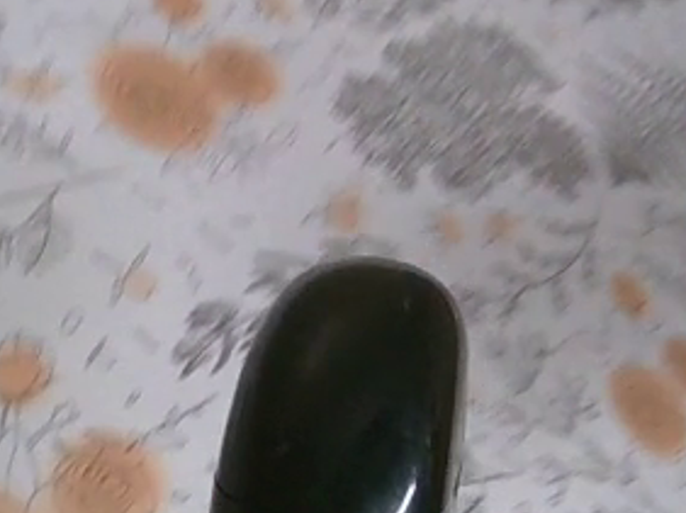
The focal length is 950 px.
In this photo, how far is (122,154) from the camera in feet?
0.999

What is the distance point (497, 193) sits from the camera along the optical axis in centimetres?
39.8

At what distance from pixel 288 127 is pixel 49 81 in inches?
3.53

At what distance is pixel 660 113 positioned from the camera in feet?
1.686

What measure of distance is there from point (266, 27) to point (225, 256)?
119mm

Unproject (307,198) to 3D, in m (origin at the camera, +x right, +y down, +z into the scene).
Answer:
(-0.013, -0.021, 0.338)

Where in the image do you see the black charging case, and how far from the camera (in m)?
(339,448), 0.074 m

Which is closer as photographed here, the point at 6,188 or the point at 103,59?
the point at 6,188

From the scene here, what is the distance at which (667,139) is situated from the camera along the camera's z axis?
0.501m

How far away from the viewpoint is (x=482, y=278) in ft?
1.192

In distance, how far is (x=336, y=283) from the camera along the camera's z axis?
8.5cm

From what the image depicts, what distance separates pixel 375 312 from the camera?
0.082m

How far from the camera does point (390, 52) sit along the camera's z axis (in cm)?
41.5

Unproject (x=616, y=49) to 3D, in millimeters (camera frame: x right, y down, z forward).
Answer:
(151, -114, 530)

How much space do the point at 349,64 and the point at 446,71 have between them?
0.056 m

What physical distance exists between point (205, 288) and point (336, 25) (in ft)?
0.529

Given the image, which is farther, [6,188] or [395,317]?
[6,188]

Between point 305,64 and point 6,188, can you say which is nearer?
point 6,188
